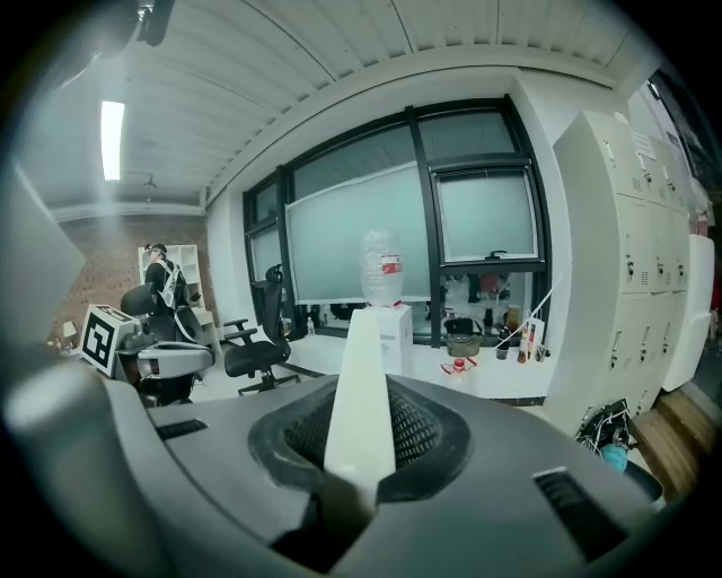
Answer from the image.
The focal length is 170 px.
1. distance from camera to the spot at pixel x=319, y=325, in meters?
Roughly 2.056 meters.
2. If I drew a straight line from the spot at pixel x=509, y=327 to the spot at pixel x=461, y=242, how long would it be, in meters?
That's roughly 0.965 meters.
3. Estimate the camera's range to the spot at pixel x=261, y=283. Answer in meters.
Close to 2.294 meters.
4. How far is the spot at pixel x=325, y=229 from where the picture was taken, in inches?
68.7 inches or so.
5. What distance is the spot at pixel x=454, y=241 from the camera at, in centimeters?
The depth is 126.5 centimeters.
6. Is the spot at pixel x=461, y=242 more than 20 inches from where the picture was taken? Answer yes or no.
Yes.
